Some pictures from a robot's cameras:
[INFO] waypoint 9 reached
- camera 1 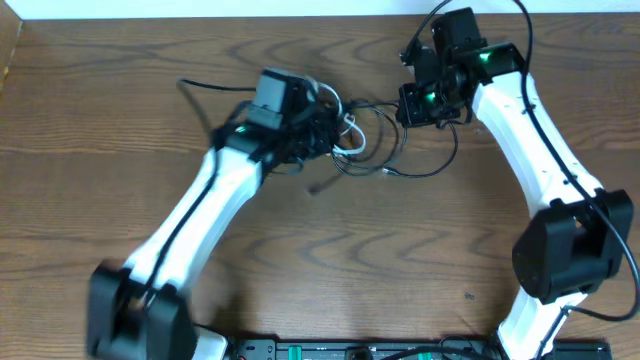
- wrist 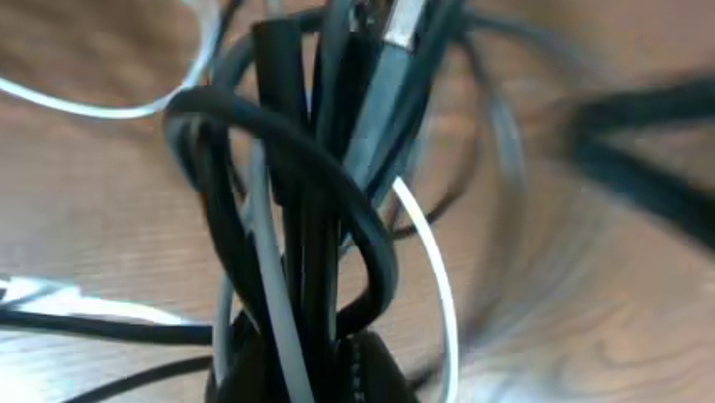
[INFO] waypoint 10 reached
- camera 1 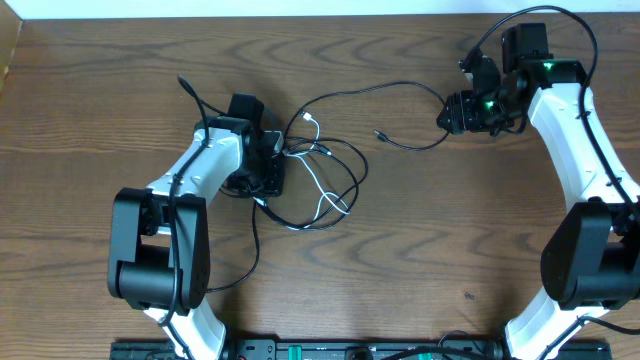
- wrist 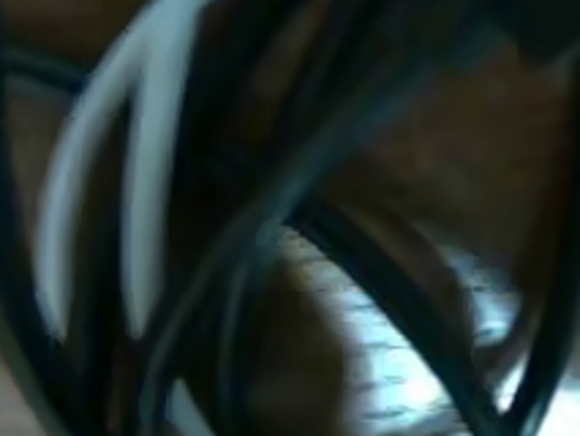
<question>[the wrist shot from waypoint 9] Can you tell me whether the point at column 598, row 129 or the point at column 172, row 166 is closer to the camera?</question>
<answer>The point at column 598, row 129</answer>
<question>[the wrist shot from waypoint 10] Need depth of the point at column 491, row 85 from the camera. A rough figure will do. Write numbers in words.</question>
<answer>Nine centimetres</answer>
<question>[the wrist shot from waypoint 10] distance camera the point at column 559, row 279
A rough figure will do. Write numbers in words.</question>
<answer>Ten centimetres</answer>
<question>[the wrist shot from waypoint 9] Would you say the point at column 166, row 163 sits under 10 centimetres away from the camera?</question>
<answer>No</answer>
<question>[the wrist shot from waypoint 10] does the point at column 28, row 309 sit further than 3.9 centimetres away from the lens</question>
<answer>Yes</answer>
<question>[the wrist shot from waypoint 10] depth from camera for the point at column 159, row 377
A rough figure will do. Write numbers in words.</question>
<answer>Nine centimetres</answer>
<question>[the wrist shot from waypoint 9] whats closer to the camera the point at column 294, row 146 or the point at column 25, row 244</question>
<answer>The point at column 294, row 146</answer>
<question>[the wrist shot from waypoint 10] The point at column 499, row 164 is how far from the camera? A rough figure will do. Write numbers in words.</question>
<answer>Nine centimetres</answer>
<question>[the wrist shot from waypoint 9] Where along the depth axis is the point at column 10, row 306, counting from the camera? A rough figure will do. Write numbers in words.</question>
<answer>Twenty-one centimetres</answer>
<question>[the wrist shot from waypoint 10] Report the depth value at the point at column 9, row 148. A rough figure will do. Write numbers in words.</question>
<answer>Nine centimetres</answer>
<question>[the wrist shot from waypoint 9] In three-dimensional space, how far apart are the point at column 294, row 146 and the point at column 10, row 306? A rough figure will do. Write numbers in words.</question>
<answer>Nineteen centimetres</answer>
